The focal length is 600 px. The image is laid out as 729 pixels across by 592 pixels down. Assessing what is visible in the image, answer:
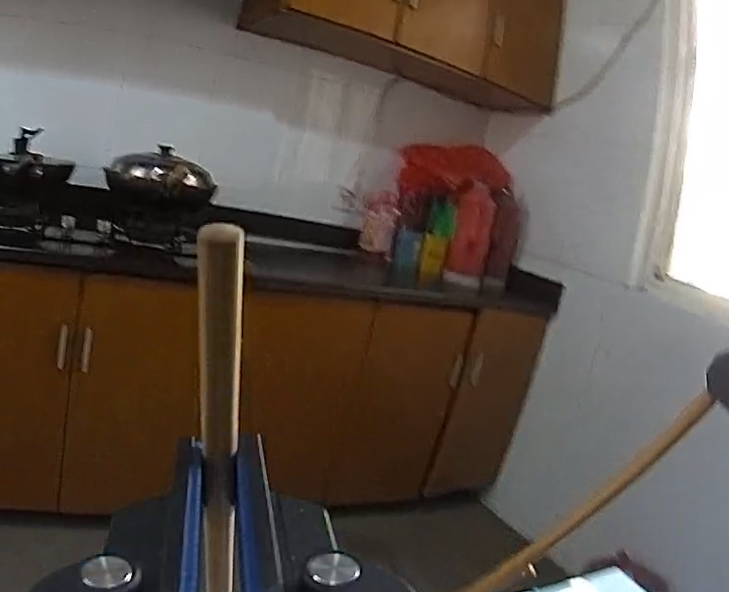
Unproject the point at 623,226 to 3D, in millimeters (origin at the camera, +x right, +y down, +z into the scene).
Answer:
(879, -227, 1874)

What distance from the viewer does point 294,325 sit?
5.150ft

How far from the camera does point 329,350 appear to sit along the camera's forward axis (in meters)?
1.645

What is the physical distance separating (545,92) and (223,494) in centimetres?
227.7

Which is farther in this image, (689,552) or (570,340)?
(570,340)

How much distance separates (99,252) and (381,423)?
3.201ft

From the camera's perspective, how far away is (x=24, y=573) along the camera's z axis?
45.65 inches

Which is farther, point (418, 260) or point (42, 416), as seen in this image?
point (418, 260)

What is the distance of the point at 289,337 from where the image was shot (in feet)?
5.156

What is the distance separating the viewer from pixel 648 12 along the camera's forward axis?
1.768m

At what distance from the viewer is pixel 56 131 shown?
1.619m

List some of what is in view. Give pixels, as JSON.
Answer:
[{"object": "pale chopstick", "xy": [217, 334]}]

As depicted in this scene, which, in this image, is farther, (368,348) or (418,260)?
(418,260)

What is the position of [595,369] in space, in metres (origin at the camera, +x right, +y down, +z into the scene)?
(0.789, 0.235, 1.914)

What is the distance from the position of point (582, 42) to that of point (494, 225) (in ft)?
2.597

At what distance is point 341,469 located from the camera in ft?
5.877

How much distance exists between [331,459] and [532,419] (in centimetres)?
79.7

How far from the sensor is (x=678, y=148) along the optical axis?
1.800 metres
